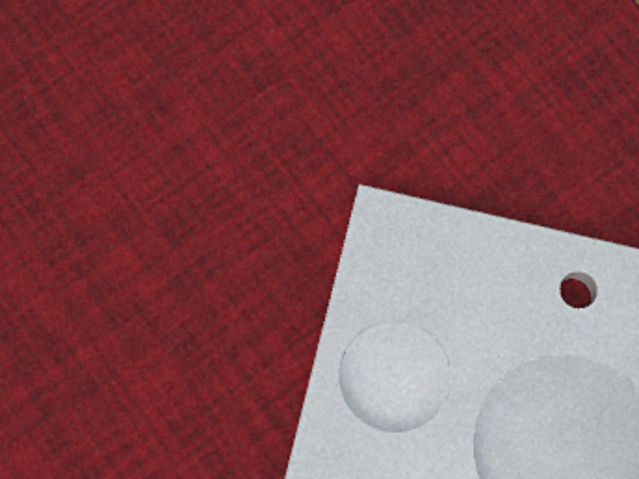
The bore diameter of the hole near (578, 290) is 0.9 cm.
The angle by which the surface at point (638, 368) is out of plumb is 89°.
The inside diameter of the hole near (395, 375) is 2.7 cm.
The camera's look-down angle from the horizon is 76°.
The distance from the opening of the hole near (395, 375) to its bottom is 0.4 cm.
